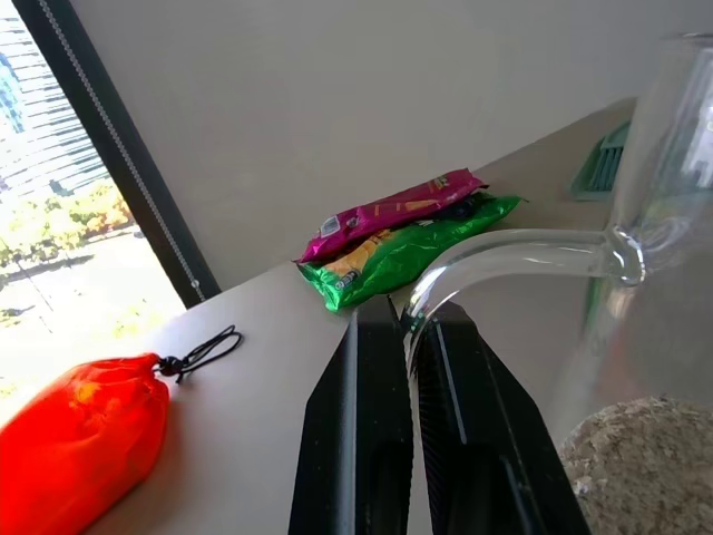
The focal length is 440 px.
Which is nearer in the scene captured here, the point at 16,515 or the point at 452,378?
the point at 452,378

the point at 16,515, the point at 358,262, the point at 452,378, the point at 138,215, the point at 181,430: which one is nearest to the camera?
the point at 452,378

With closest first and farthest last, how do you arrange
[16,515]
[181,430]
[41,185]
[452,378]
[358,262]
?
[452,378] → [16,515] → [181,430] → [358,262] → [41,185]

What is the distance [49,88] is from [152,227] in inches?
17.28

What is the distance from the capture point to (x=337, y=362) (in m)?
0.074

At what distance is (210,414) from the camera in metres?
0.297

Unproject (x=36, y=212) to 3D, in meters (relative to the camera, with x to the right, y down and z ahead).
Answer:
(-0.658, -0.115, 0.881)

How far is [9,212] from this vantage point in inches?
33.96

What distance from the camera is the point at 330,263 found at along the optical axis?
0.395 meters

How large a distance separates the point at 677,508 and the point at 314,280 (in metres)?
0.348

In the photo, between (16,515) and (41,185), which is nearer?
(16,515)

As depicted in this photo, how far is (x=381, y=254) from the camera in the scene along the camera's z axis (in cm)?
36.4

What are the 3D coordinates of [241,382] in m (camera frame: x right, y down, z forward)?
(-0.086, 0.084, 0.320)

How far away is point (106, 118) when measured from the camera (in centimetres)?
58.9

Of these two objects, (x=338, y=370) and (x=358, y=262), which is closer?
(x=338, y=370)

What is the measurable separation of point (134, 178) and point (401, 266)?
1.496 feet

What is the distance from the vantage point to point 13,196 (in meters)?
0.858

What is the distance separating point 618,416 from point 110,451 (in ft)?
0.829

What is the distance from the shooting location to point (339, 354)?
75 mm

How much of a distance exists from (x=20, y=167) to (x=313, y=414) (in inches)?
41.19

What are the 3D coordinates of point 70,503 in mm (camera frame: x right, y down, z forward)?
(-149, 122, 224)

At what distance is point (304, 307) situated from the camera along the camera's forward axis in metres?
0.391

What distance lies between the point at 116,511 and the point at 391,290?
235 mm
